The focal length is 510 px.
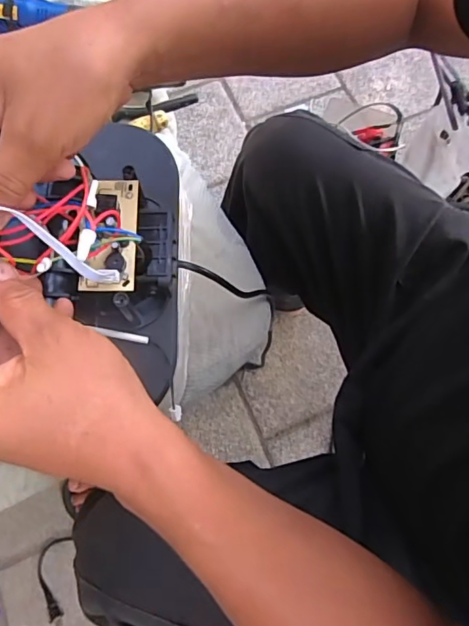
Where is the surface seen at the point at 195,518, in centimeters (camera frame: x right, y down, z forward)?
(-2.0, 10.2, 26.9)

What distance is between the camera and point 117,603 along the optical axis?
0.421 metres

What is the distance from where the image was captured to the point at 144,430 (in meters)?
0.263

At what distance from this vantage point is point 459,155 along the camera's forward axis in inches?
30.50

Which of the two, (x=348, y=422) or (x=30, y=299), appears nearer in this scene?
(x=30, y=299)

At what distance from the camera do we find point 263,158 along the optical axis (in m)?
0.540

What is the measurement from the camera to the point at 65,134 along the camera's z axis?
257 mm

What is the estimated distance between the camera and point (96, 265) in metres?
0.348

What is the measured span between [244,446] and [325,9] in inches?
30.37

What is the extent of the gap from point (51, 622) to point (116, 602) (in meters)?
0.533

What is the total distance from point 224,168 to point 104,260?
77.9 cm

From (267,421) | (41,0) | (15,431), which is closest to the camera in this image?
(15,431)

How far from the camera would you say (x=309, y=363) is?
0.988m

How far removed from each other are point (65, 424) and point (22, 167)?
0.137 m

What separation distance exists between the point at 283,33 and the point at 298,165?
215 millimetres

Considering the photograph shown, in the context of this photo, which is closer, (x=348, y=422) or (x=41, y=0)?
(x=348, y=422)

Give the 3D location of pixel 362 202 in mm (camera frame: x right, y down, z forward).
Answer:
(131, -115, 527)

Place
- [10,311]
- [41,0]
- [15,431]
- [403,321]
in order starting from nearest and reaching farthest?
1. [15,431]
2. [10,311]
3. [403,321]
4. [41,0]

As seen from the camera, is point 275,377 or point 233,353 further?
point 275,377

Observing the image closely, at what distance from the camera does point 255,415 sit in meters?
0.960

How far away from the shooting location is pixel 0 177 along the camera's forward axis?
0.862 ft

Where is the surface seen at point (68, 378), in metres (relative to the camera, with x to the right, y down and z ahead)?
(-0.084, 0.032, 0.255)

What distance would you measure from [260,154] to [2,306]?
350 millimetres
